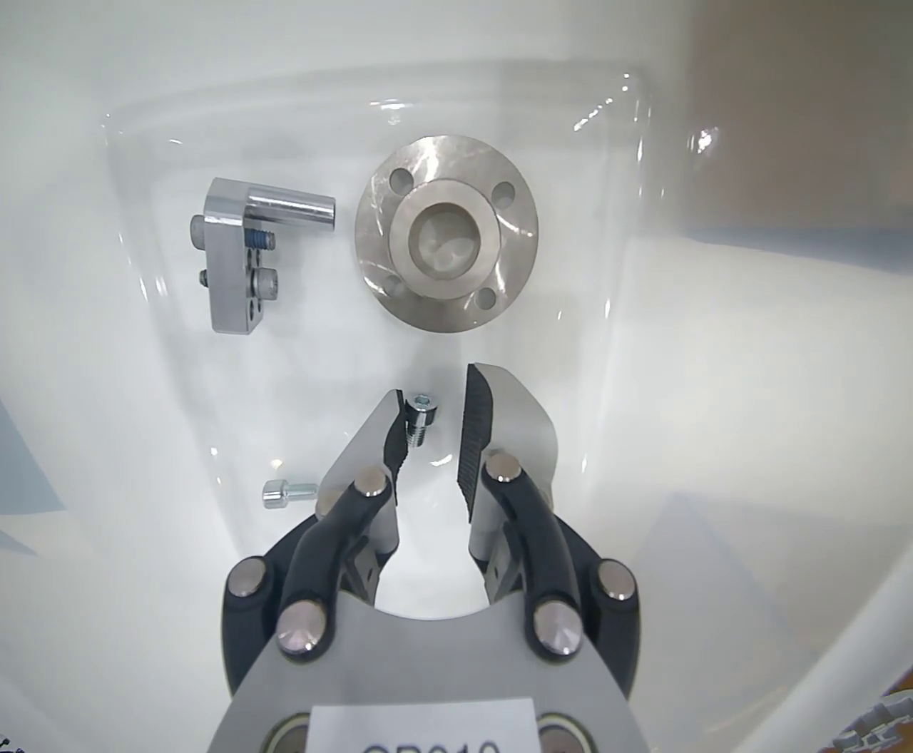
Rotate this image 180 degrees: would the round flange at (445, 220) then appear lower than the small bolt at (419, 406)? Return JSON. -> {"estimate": "yes"}
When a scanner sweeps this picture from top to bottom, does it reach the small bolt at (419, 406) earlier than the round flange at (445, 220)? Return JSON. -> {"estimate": "no"}
